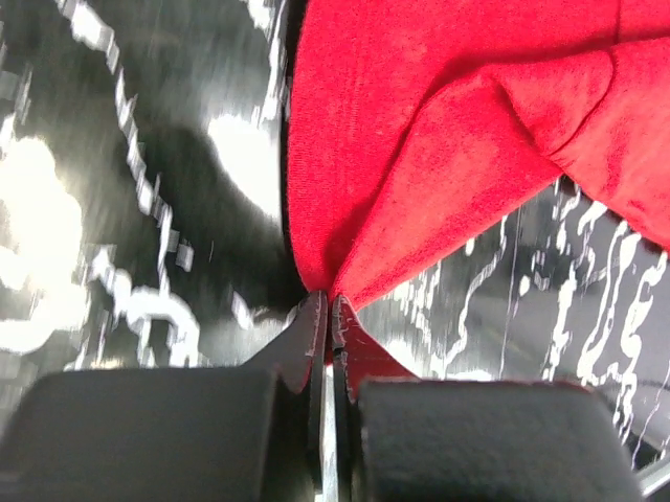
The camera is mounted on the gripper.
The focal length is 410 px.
[request] what depth is pixel (263, 265) at
Give it in inches.
[reply] 5.7
[request] Using depth, how far is pixel (175, 241) from pixel (83, 191)? Give it in inches.
[reply] 1.1
[request] hey which is further back, pixel (520, 167) or pixel (268, 68)
[reply] pixel (520, 167)
[request] Now find how far pixel (520, 167) is from pixel (388, 254). Give it in inches.
[reply] 2.7
